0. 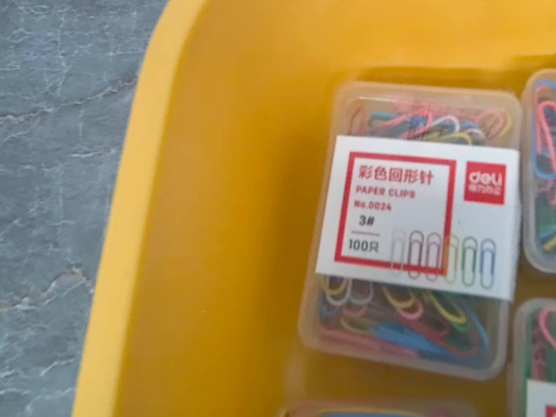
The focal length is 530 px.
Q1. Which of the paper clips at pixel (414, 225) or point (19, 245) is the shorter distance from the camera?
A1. Between point (19, 245) and the paper clips at pixel (414, 225), the nearer to the camera turns out to be the paper clips at pixel (414, 225).

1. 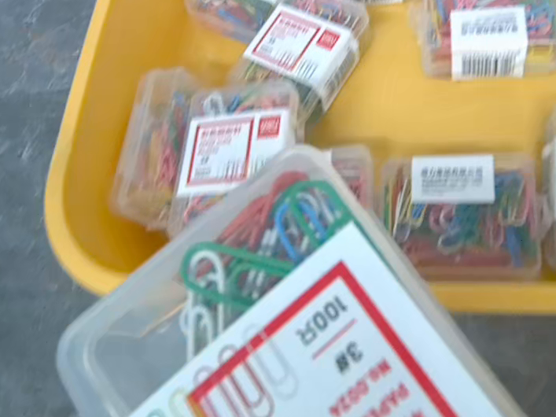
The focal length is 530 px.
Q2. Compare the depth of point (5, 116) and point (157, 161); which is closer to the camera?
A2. Comparing point (5, 116) with point (157, 161), the nearer to the camera is point (157, 161).

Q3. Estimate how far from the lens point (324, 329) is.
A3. The camera sees point (324, 329) at a depth of 7.1 centimeters.

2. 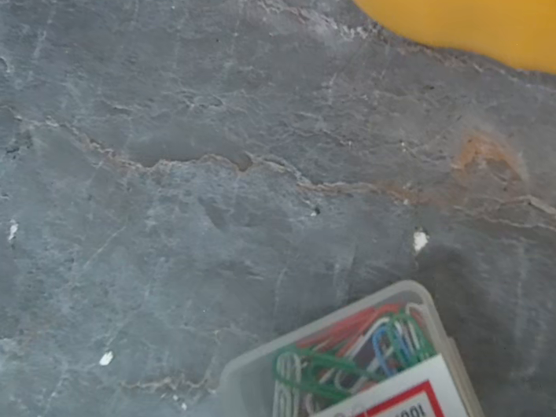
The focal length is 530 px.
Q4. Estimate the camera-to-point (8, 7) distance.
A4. In this image, the depth of point (8, 7) is roughly 20.0 centimeters.

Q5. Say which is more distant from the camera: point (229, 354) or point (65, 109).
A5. Ranking point (229, 354) and point (65, 109) by depth, the farther comes out as point (65, 109).

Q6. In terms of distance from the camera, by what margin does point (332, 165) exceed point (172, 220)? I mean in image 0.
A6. Measured from the camera, point (332, 165) sits behind point (172, 220) by 3.2 centimeters.

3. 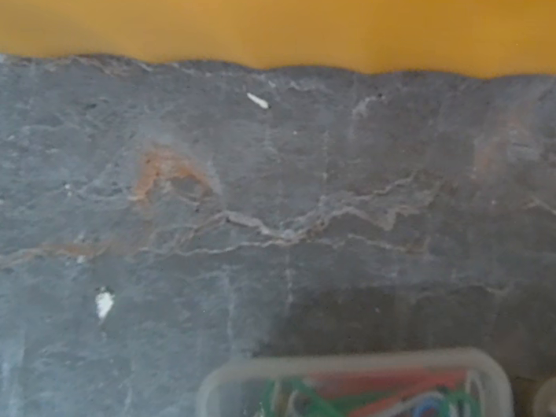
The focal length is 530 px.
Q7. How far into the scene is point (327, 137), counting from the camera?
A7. The range from the camera to point (327, 137) is 11.8 centimeters.

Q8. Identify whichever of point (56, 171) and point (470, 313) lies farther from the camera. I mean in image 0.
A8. Of point (56, 171) and point (470, 313), the camera is farther from point (56, 171).

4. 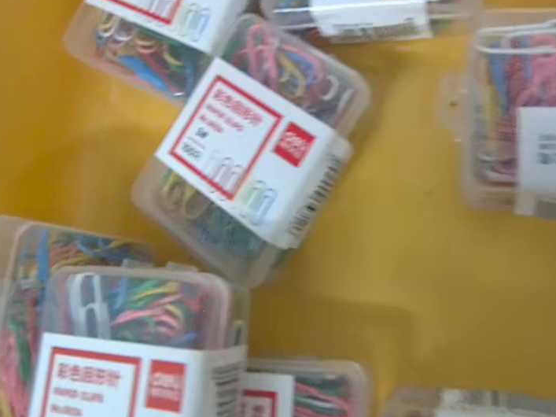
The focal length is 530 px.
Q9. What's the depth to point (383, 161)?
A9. From the viewpoint of this photo, point (383, 161) is 16.9 centimeters away.

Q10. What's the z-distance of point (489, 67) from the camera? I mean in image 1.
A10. The camera sees point (489, 67) at a depth of 24.3 centimeters.

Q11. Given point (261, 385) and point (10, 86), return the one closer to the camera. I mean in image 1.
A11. Between point (261, 385) and point (10, 86), the one more in the foreground is point (261, 385).

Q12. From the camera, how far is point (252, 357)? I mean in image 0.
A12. Point (252, 357) appears at a camera distance of 13.9 centimeters.

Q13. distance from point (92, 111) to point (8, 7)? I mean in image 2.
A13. The distance separating point (92, 111) and point (8, 7) is roughly 5.5 centimeters.

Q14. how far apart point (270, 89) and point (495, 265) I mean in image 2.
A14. The estimated distance from point (495, 265) to point (270, 89) is 8.2 centimeters.

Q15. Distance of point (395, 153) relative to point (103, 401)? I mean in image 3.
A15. The segment joining point (103, 401) and point (395, 153) has a length of 7.8 centimeters.

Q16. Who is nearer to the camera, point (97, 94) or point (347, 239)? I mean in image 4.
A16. Weighing point (97, 94) against point (347, 239) for camera distance, the nearer is point (347, 239).

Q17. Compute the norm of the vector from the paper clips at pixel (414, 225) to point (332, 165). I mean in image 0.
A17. Point (332, 165) lies at a distance from the paper clips at pixel (414, 225) of about 2.7 centimeters.

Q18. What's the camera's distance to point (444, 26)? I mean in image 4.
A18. The distance between the lens and point (444, 26) is 15.4 centimeters.

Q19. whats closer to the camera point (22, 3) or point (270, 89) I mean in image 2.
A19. In the depth comparison of point (22, 3) and point (270, 89), the closer one is point (270, 89).

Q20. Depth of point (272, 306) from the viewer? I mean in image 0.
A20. From where the picture was taken, point (272, 306) is about 14.7 centimeters away.

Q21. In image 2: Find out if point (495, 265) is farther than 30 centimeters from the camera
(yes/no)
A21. no

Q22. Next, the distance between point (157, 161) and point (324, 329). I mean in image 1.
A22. Going straight from point (157, 161) to point (324, 329) covers 18.8 centimeters.

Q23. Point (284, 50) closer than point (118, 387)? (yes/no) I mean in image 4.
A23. no

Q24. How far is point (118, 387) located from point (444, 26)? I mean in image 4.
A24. Going straight from point (118, 387) to point (444, 26) covers 12.8 centimeters.

